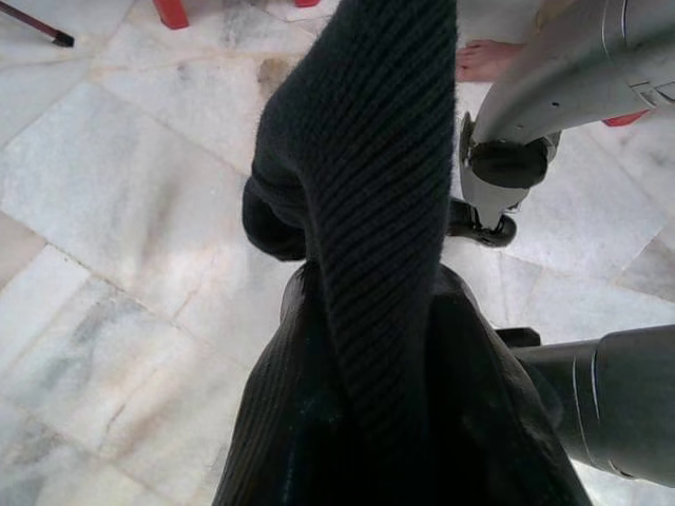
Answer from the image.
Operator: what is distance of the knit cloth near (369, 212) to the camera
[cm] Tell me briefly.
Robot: Roughly 5.9 centimeters from the viewpoint.
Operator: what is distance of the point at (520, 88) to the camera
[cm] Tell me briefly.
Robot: Roughly 37.7 centimeters from the viewpoint.
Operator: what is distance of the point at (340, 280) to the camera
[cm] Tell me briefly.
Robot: Roughly 6.2 centimeters from the viewpoint.
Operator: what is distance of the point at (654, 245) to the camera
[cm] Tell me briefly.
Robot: Roughly 82.4 centimeters from the viewpoint.
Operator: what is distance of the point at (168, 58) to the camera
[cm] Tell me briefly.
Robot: Roughly 86.9 centimeters from the viewpoint.
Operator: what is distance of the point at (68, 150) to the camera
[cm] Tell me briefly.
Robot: Roughly 85.6 centimeters from the viewpoint.
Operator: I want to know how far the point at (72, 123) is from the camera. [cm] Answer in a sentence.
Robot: The point at (72, 123) sits about 86.4 centimeters away.
